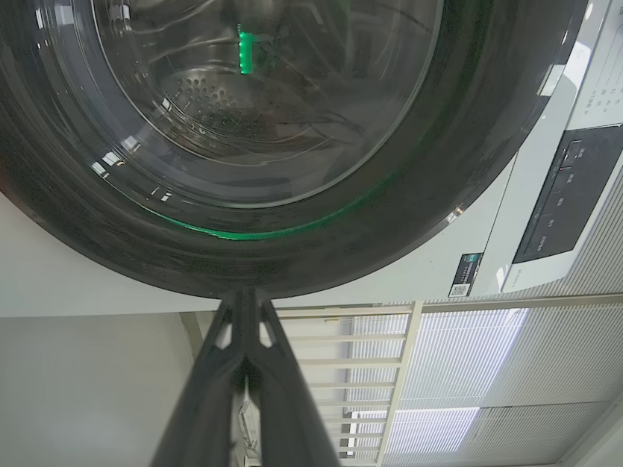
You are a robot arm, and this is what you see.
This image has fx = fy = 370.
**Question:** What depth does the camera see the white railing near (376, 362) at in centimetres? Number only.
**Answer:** 195.1

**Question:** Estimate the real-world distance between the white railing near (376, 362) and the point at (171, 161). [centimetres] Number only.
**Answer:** 182.0

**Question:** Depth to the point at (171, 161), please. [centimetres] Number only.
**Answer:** 38.0

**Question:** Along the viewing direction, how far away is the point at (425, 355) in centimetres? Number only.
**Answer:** 197.6

